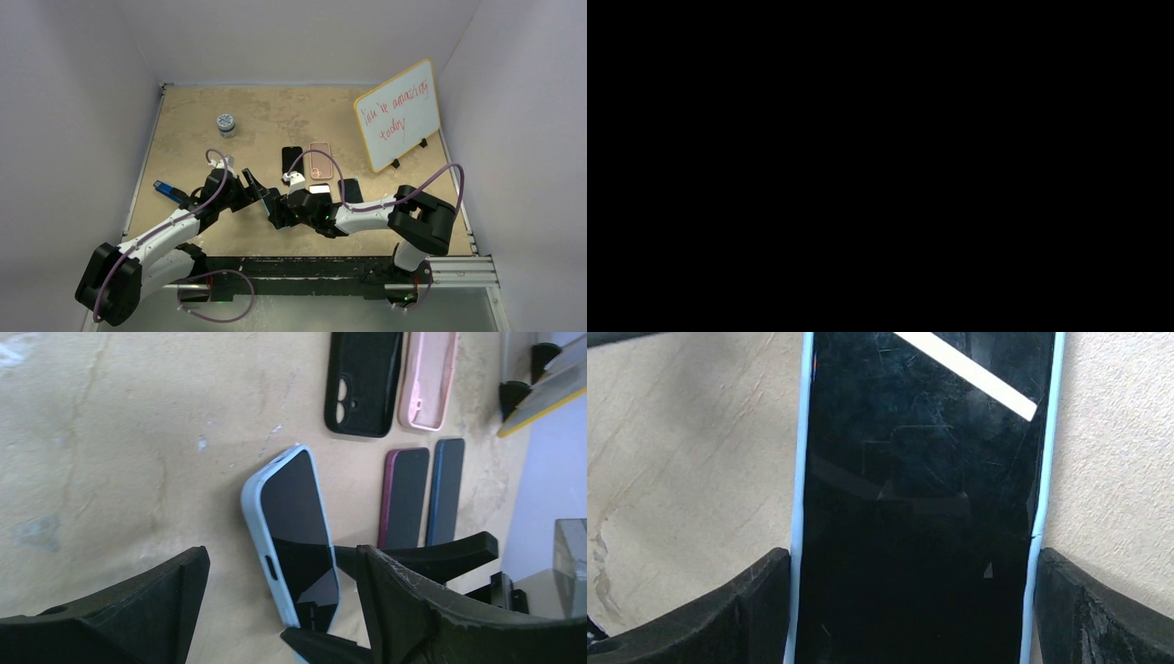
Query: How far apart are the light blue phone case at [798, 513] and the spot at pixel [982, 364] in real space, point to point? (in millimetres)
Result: 71
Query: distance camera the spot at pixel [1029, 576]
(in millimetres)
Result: 139
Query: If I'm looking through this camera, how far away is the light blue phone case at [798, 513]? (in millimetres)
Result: 150
